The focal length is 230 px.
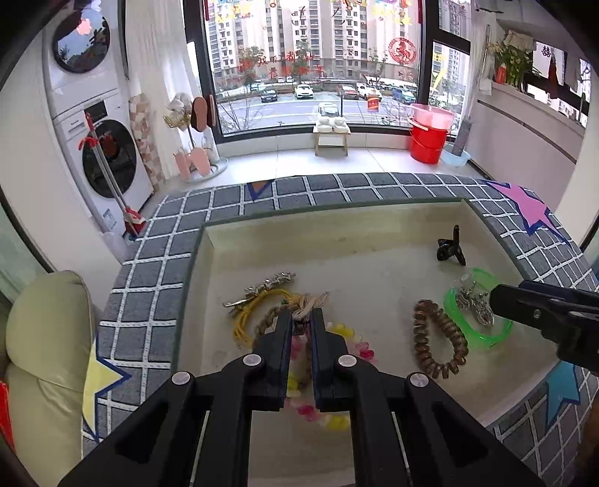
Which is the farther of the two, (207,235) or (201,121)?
(201,121)

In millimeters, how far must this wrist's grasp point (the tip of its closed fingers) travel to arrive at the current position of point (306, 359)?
29

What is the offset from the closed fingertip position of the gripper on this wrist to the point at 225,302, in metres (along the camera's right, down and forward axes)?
(-0.062, 0.003, 0.048)

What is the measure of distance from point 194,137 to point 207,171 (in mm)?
296

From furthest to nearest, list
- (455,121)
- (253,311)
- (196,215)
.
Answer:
1. (455,121)
2. (196,215)
3. (253,311)

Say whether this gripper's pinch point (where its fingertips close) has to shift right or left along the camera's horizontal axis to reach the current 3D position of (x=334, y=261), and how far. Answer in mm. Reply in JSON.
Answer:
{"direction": "right", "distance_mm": 29}

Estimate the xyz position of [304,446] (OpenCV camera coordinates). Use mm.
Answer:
(2, 114, 105)

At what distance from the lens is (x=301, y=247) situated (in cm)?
21.5

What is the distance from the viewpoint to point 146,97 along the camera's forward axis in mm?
1038

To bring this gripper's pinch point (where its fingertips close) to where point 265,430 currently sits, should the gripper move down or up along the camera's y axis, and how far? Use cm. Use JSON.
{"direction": "down", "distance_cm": 7.3}

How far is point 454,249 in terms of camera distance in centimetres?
18.3

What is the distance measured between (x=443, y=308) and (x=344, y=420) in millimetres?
119

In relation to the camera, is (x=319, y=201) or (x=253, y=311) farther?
(x=319, y=201)

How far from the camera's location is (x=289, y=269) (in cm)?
19.9

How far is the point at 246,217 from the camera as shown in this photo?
20.7 cm

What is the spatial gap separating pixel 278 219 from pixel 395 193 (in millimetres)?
168

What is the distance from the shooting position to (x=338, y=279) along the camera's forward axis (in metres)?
0.189

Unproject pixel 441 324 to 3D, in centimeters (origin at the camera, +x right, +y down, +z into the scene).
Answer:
(10.3, 5.0, 14.3)

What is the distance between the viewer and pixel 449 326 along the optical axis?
0.448ft

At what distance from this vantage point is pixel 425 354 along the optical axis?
0.428ft

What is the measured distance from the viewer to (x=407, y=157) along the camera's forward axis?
161.6 centimetres

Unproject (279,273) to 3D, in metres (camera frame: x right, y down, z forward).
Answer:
(-0.019, 0.014, 0.193)

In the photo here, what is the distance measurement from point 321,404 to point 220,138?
1.989 m

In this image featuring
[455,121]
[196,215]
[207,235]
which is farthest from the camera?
[455,121]

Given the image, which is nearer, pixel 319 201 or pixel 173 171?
pixel 319 201

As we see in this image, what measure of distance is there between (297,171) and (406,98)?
1192mm

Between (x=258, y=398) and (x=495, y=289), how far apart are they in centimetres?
14.2
